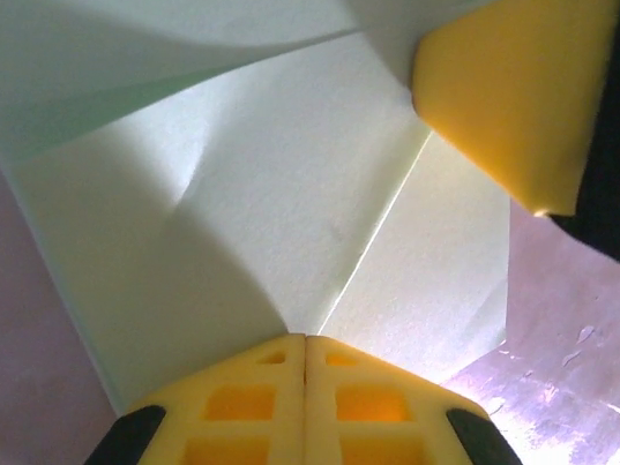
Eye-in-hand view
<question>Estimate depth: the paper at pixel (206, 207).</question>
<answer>~3 in.</answer>
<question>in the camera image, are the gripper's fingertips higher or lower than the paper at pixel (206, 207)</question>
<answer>Lower.</answer>
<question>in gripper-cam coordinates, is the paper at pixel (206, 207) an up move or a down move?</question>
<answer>Up.</answer>
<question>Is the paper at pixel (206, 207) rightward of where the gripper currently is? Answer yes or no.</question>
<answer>No.</answer>
